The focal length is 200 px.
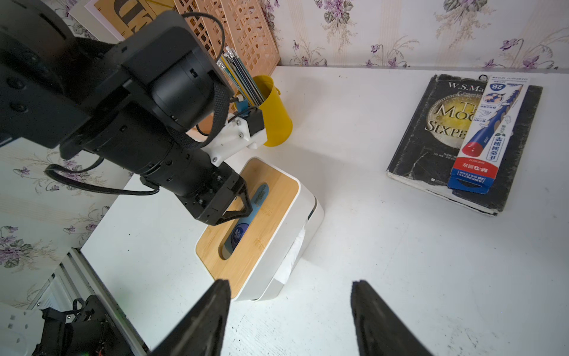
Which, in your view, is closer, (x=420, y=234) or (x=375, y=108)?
(x=420, y=234)

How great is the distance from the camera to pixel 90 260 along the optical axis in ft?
1.767

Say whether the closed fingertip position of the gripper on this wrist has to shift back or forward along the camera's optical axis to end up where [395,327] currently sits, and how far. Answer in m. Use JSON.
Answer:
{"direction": "back", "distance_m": 0.030}

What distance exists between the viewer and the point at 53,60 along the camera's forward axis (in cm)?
11.4

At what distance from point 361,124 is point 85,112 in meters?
0.420

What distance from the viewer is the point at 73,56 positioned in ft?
0.402

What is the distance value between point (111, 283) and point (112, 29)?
1.744ft

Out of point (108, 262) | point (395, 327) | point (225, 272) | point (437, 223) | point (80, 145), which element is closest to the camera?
point (395, 327)

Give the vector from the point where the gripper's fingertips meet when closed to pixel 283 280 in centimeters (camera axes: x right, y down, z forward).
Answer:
(-0.5, 10.1, 21.7)

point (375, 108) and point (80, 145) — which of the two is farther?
point (375, 108)

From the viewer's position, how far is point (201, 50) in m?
0.156

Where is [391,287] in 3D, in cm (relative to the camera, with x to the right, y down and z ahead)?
(15.2, 15.0, 29.0)

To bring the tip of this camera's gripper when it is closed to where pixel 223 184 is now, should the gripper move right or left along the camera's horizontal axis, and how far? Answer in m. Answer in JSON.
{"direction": "left", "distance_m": 0.072}

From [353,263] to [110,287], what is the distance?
22.02 inches

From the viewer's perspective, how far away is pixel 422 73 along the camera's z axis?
427mm

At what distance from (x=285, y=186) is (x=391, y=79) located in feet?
1.203

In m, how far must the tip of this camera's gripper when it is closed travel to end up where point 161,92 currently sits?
0.159

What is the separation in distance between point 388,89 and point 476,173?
24.0 centimetres

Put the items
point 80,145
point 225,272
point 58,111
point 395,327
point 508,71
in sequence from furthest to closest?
point 508,71 > point 225,272 > point 80,145 > point 58,111 > point 395,327

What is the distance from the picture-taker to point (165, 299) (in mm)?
411

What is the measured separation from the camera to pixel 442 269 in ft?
0.917

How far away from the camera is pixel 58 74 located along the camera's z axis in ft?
0.386

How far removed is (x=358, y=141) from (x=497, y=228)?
0.239 m

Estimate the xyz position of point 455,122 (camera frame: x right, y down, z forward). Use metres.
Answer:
(0.290, -0.087, 0.341)

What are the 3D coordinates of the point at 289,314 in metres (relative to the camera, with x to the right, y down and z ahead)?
(0.005, 0.206, 0.321)

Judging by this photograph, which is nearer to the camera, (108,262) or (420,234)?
(420,234)

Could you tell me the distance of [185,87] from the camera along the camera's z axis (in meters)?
0.159
